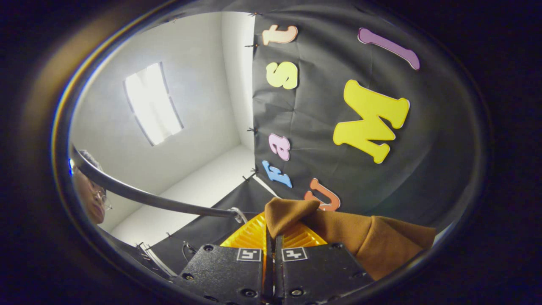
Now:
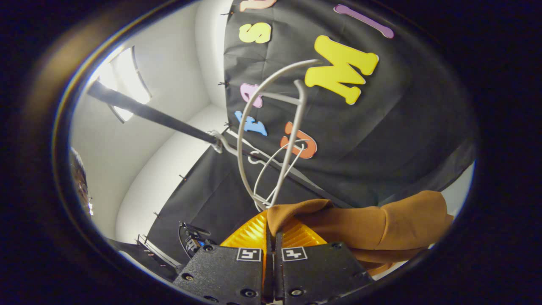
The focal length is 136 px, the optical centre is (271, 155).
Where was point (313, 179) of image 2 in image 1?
hidden
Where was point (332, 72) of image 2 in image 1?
[362, 127]
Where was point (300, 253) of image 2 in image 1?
on the gripper
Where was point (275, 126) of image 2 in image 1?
[301, 180]
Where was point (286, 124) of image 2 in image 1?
[311, 180]
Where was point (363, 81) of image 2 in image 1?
[393, 136]
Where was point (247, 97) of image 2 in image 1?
[275, 148]
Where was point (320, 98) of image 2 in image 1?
[347, 156]
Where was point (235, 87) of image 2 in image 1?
[264, 135]
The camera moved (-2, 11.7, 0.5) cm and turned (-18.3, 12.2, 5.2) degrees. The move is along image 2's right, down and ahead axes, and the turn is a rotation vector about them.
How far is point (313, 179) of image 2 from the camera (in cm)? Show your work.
In image 1: hidden, so can't triangulate
Depth ≈ 111.7 cm
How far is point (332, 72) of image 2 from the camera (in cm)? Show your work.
In image 1: (362, 127)
Lens distortion: too large to triangulate
Depth ≈ 46.5 cm
